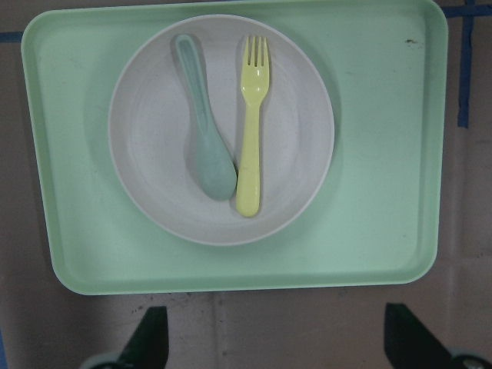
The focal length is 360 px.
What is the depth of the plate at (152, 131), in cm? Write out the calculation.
Real size ≈ 19.5 cm
Edges: (108, 129), (334, 129)
Apparent size = 334 - 108 = 226 px
Distance = focal length × real size / apparent size = 360 × 19.5 / 226 = 31.1 cm
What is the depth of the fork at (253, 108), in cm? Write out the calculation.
Real size ≈ 16.1 cm
Edges: (249, 216), (256, 36)
Apparent size = √((256 - 249)² + (216 - 36)²) = 180 px
Distance = focal length × real size / apparent size = 360 × 16.1 / 180 = 32.2 cm
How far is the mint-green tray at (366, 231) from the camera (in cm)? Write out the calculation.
Real size ≈ 37.6 cm
Edges: (36, 152), (442, 138)
Apparent size = √((442 - 36)² + (152 - 138)²) = 406 px
Distance = focal length × real size / apparent size = 360 × 37.6 / 406 = 33.3 cm
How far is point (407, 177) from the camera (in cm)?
34.3
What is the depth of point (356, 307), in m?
0.37
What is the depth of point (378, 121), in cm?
33.4
